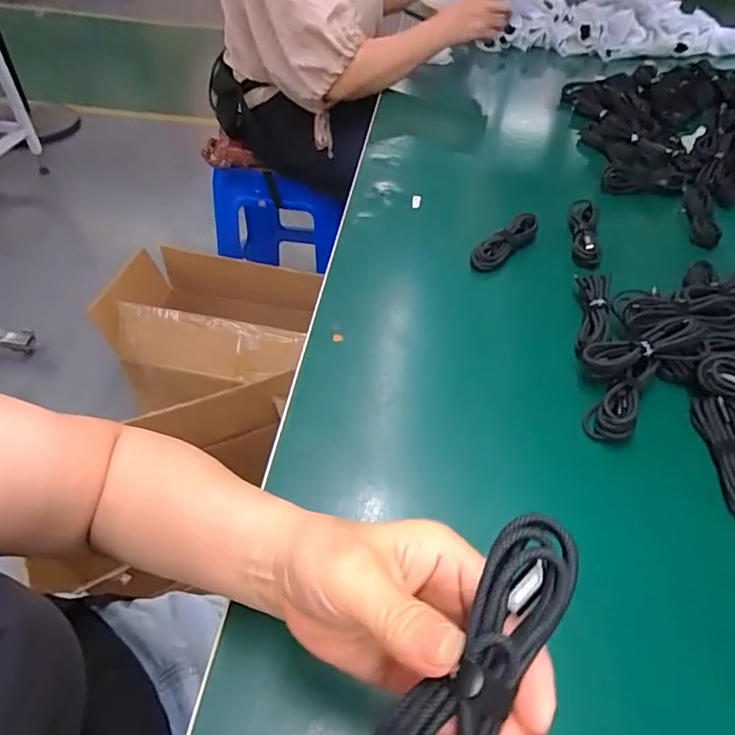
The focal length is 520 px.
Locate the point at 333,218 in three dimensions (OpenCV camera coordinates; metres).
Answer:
(-0.077, -0.333, 1.170)

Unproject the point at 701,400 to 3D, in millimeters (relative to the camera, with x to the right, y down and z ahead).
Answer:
(284, 28, 444)

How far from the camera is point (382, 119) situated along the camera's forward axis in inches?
36.53

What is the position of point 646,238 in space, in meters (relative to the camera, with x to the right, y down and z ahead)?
(0.376, -0.174, 0.705)

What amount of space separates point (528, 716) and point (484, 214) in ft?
1.878

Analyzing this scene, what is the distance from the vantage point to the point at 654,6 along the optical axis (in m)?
1.174

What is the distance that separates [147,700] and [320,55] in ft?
2.839

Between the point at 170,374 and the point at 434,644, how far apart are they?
3.220 ft

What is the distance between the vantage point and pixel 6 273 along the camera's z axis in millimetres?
2009

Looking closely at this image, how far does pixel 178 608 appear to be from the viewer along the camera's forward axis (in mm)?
503

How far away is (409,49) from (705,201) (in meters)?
0.539

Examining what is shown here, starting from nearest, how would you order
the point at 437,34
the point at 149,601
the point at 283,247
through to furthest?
1. the point at 149,601
2. the point at 437,34
3. the point at 283,247

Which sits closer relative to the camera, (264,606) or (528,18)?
(264,606)

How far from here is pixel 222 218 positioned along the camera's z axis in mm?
1298

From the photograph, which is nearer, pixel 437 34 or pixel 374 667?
pixel 374 667

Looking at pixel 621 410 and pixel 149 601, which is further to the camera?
pixel 149 601

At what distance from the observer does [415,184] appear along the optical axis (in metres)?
0.695

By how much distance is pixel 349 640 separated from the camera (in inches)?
8.85

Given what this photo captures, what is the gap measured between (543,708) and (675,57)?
54.06 inches

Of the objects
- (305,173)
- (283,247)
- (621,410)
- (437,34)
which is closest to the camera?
(621,410)

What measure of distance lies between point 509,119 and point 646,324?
973 millimetres

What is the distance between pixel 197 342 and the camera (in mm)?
1039

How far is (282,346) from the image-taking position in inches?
40.36
